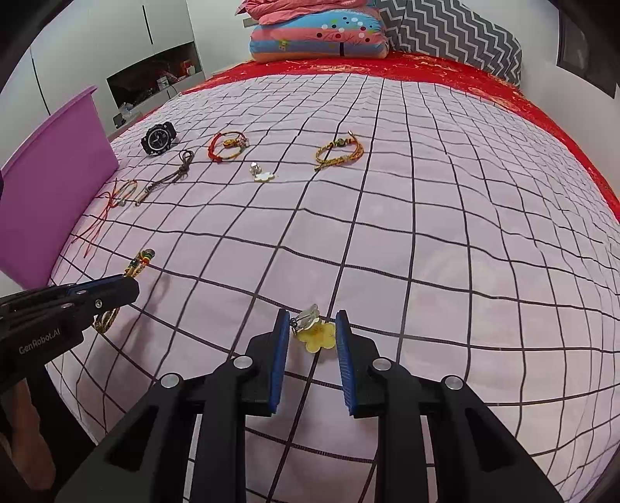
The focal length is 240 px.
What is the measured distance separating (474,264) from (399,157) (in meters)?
0.14

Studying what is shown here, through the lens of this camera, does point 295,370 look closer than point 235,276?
Yes

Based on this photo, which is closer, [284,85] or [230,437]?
[230,437]

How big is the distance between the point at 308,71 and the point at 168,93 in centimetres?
167.4

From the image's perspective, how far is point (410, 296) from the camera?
0.463 feet

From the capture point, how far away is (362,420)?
0.10m

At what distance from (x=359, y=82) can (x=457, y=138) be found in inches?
13.10

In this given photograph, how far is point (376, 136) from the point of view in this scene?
258mm

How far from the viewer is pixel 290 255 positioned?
164 mm

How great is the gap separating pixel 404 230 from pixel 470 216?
7.0 centimetres

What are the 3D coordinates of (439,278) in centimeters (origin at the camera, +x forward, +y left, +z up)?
(14.5, -8.6, -1.0)

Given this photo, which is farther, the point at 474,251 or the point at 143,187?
the point at 143,187

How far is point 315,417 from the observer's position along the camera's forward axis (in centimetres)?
10.6

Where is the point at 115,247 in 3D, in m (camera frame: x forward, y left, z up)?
(0.195, 0.216, 0.018)

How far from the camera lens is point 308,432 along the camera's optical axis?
3.98 inches

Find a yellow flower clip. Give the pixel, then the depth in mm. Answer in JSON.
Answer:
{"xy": [316, 335], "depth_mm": 125}

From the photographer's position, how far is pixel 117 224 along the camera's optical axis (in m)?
0.22

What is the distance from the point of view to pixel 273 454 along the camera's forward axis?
9.4 centimetres
